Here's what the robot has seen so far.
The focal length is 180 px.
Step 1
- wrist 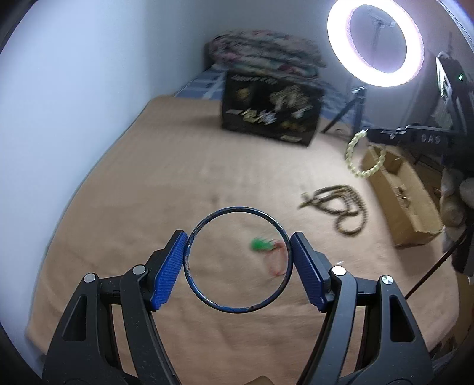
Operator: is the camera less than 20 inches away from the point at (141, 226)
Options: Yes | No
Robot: Yes
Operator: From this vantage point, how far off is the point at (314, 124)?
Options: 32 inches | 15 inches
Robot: 15 inches
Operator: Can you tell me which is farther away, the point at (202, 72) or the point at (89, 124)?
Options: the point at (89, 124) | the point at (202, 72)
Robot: the point at (202, 72)
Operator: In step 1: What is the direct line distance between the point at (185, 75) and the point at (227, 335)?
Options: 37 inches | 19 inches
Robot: 37 inches
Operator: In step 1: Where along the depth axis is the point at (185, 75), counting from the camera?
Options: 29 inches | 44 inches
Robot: 29 inches
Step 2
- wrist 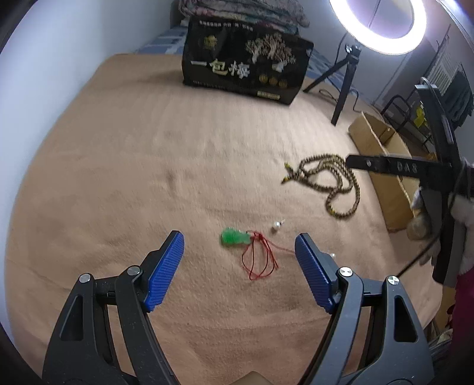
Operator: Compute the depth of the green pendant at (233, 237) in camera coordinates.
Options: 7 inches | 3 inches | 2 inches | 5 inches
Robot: 7 inches
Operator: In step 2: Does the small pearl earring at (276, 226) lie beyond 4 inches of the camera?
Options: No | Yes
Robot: Yes
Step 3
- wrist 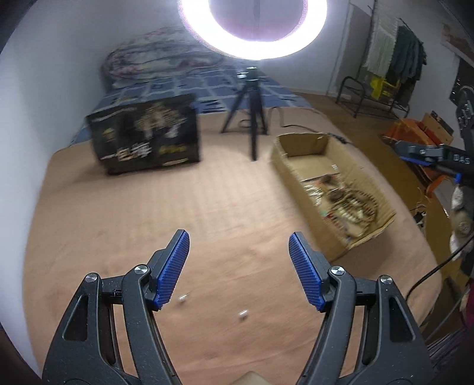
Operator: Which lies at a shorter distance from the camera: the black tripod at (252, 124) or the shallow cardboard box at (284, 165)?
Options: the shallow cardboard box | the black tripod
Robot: the shallow cardboard box
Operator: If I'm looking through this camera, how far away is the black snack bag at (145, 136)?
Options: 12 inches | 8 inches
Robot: 12 inches
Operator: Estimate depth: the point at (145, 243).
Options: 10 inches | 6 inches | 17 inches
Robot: 10 inches
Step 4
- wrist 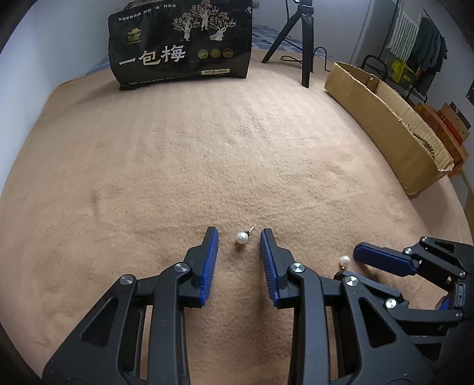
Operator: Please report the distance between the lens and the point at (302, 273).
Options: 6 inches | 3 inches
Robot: 3 inches
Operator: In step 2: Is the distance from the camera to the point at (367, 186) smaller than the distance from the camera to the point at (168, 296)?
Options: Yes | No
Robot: No
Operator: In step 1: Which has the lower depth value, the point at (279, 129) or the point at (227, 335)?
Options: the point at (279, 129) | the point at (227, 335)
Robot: the point at (227, 335)
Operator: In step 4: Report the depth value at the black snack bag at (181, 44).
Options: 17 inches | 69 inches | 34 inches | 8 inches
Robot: 8 inches
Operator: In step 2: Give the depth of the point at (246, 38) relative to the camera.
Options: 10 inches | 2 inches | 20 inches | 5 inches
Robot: 10 inches
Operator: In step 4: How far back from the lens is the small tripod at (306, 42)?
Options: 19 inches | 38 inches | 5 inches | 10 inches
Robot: 10 inches
